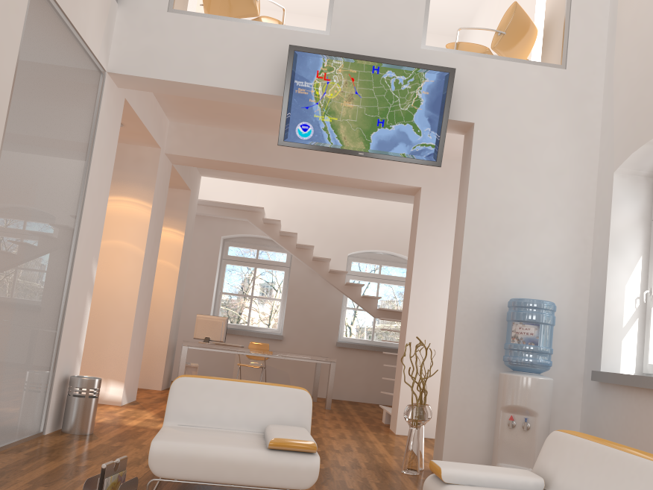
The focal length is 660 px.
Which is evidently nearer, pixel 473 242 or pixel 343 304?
pixel 473 242

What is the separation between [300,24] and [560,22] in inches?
91.5

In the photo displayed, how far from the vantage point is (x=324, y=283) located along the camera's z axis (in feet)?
39.0

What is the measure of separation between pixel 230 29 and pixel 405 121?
67.1 inches

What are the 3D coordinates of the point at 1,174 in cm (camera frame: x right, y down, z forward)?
(-195, -42, 402)

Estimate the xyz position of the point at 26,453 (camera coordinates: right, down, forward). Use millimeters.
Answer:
(-2011, 1400, 4452)

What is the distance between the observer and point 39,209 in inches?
182

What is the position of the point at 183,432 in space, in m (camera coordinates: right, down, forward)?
(-0.84, 1.09, 3.86)

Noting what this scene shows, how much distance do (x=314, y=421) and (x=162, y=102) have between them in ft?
13.7

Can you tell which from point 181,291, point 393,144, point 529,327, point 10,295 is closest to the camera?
point 10,295

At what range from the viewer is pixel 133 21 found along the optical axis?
5704 mm

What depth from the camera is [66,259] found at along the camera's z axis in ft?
17.3

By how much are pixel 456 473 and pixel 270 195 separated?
9230 millimetres

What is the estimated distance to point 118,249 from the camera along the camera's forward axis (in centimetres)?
767

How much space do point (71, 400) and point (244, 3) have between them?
3.64m

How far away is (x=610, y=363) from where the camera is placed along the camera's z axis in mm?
5167

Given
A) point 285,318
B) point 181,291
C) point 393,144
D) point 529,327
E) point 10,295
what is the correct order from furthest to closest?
point 285,318, point 181,291, point 393,144, point 529,327, point 10,295

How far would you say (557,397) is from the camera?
541cm

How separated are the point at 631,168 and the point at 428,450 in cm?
340

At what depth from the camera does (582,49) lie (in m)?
5.86

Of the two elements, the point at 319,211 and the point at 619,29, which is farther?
the point at 319,211

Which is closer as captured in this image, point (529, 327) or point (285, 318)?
point (529, 327)

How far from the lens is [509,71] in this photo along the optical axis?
19.0ft
